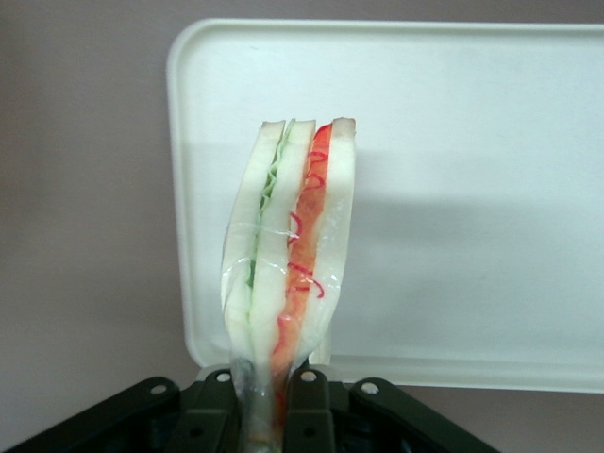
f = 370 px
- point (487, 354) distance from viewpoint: 298 mm.
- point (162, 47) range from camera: 248 mm.
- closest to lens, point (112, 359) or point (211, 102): Point (211, 102).
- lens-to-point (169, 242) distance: 286 mm.
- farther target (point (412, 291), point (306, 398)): Point (412, 291).
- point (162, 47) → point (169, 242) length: 139 mm.
